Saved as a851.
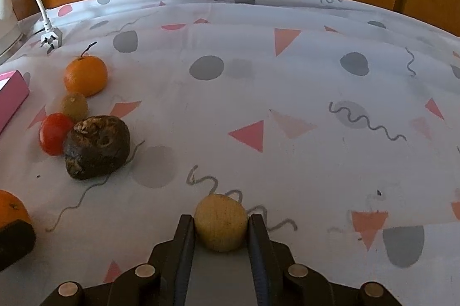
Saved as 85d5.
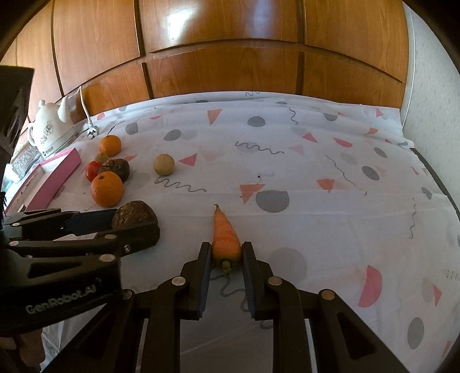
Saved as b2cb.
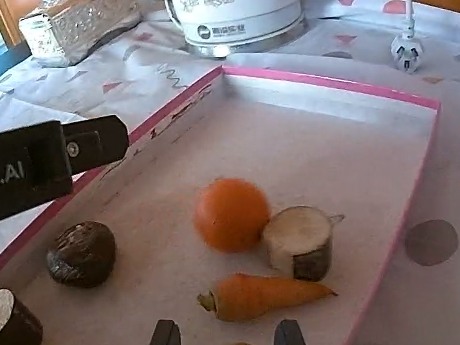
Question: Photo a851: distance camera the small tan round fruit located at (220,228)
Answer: 4.2 inches

